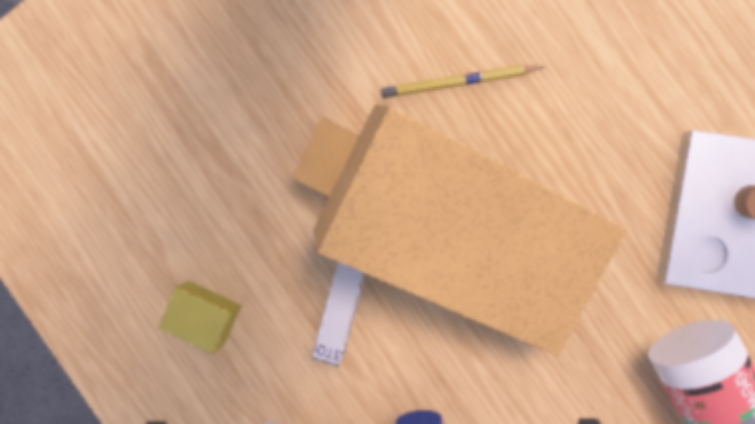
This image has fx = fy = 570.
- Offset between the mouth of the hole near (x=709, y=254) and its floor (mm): 5 mm
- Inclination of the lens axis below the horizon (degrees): 82 deg
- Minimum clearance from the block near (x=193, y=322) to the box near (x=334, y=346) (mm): 59 mm
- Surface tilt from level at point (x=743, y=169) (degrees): 0 deg
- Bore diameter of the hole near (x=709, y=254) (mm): 23 mm
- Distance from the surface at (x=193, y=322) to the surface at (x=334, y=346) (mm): 93 mm
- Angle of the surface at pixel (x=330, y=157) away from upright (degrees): 90 deg
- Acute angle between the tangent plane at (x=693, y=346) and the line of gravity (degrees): 0 deg
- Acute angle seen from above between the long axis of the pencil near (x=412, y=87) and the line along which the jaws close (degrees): 9 deg
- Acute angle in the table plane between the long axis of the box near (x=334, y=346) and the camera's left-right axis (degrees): 75 deg
